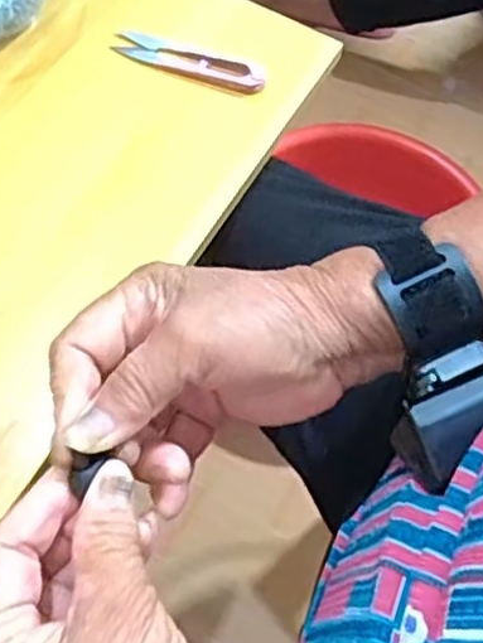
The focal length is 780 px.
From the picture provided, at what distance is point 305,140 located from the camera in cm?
95.4

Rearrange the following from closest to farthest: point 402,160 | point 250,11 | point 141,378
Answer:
point 141,378
point 250,11
point 402,160

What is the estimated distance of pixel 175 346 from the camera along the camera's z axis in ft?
0.943

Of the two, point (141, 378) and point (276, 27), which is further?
point (276, 27)

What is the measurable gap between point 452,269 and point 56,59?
30.6cm

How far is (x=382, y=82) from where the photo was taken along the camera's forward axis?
3.720ft

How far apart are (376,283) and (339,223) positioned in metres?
0.160

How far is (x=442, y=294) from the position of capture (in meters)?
0.301

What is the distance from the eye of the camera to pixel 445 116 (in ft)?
3.704

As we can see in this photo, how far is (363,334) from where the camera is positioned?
0.305 metres

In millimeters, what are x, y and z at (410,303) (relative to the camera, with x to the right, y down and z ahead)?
(65, -8, 302)

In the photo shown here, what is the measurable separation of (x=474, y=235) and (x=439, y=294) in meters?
0.029

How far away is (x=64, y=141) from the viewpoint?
18.66 inches

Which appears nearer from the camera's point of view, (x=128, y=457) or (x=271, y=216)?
(x=128, y=457)

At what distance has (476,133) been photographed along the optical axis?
3.672ft

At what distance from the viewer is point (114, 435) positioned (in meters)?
0.291

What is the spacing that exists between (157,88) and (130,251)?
4.40 inches

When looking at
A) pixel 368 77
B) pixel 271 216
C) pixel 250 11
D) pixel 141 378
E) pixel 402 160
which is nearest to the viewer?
pixel 141 378

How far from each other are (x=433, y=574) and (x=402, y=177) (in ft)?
2.405

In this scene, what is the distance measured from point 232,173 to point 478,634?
304mm

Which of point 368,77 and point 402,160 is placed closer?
point 402,160

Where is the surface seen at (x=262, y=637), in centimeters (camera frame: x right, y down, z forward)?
(2.2, 31.5, 84.8)

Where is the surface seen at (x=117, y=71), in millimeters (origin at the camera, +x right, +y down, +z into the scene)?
(-80, -162, 490)
